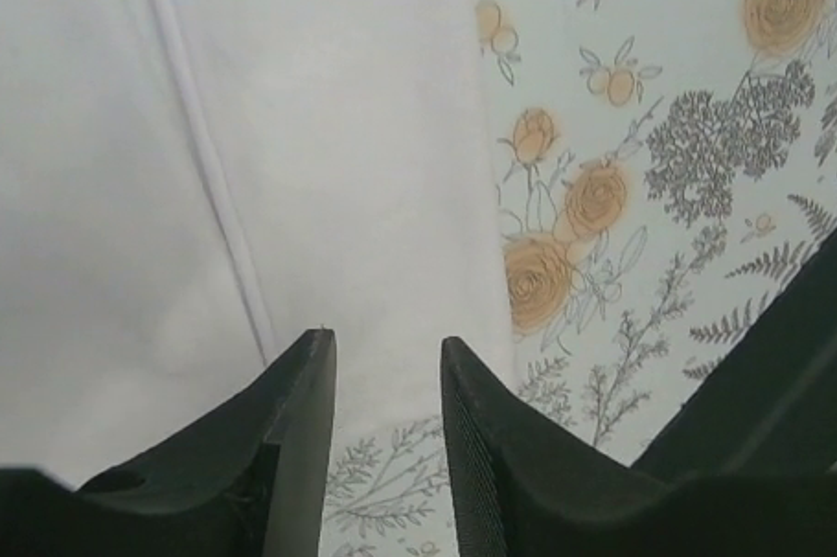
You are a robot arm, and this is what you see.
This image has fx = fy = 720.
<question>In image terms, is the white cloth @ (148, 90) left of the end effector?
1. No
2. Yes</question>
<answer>2.</answer>
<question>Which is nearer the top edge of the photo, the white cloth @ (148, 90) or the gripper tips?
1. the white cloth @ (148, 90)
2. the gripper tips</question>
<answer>1.</answer>
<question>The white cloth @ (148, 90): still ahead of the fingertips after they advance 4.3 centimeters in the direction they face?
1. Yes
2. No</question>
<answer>1.</answer>
